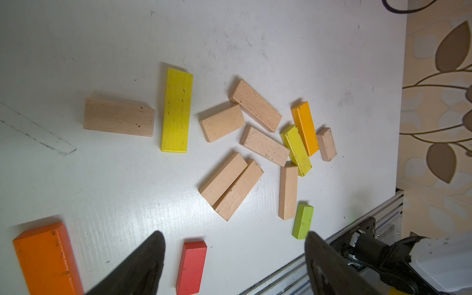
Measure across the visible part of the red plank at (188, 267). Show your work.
True size ≈ 3.2 cm
Endpoints: (179, 266), (203, 270)
Size in the image = √((203 - 179)² + (270 - 266)²) = 24 px
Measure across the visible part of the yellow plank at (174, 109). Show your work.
True size ≈ 2.8 cm
Endpoints: (164, 109), (190, 111)
Size in the image = √((190 - 164)² + (111 - 109)²) = 26 px
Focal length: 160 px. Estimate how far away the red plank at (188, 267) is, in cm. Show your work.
Distance = focal length · true size / size in the image = 160 · 3.2 / 24 = 21.3 cm
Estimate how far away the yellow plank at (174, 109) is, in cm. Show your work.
Distance = focal length · true size / size in the image = 160 · 2.8 / 26 = 17.2 cm
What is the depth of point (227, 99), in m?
0.23
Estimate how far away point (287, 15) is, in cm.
26.4
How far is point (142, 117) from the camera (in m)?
0.17
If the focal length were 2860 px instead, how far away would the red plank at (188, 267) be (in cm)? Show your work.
Distance = focal length · true size / size in the image = 2860 · 3.2 / 24 = 381.3 cm
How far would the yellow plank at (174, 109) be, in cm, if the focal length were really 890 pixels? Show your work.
Distance = focal length · true size / size in the image = 890 · 2.8 / 26 = 95.8 cm
